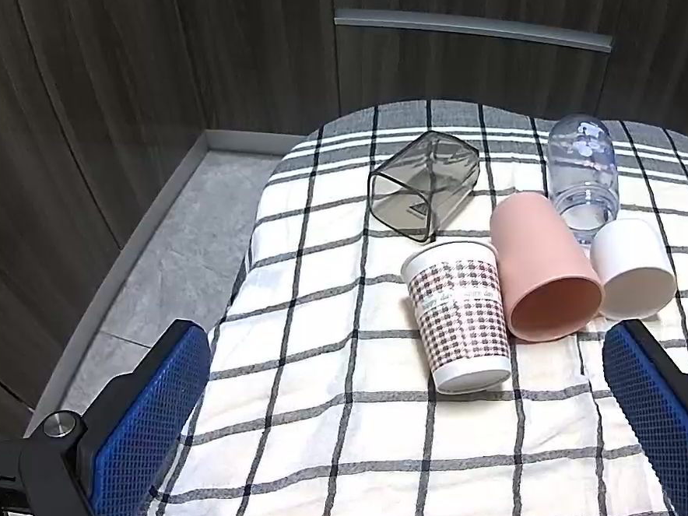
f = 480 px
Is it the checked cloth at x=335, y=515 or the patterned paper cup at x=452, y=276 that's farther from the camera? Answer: It would be the patterned paper cup.
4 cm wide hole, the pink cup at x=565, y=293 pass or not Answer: nope
